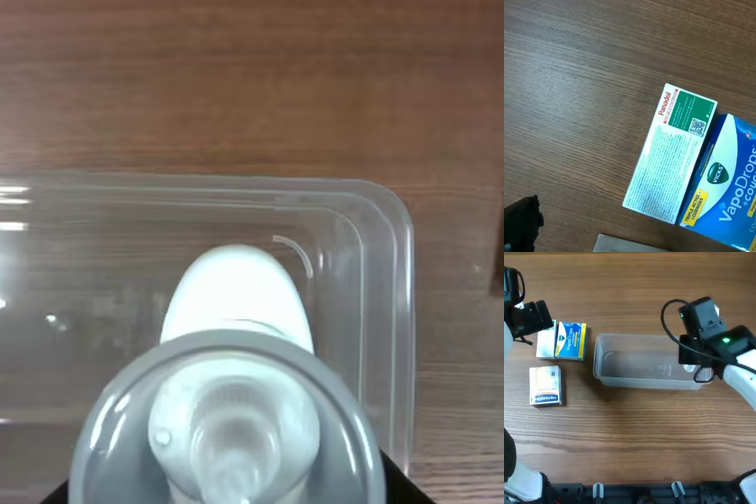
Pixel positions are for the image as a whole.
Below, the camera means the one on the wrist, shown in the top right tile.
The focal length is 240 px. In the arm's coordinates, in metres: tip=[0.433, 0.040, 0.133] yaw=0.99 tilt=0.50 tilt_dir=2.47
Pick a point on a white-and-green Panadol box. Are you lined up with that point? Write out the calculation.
White-and-green Panadol box: at (669, 154)
Going straight down, the gripper lands at: (647, 168)
Gap right in the image ≈ 0.021 m
Gap up in the image ≈ 0.012 m
Image right, in the arm's axes = (cos(yaw), sin(yaw)) = (cos(0.99), sin(0.99)) = (0.549, 0.836)
Image up, in the arm's axes = (-sin(yaw), cos(yaw)) = (-0.836, 0.549)
Move = gap right · image right + gap up · image up = 0.021 · (0.549, 0.836) + 0.012 · (-0.836, 0.549) = (0.001, 0.024) m
Goal = tip + move = (0.433, 0.040) + (0.001, 0.024) = (0.434, 0.064) m
Distance to move = √(0.001² + 0.024²) = 0.024 m
Lined up (within 0.02 m)? 0.024 ≥ 0.02, so no
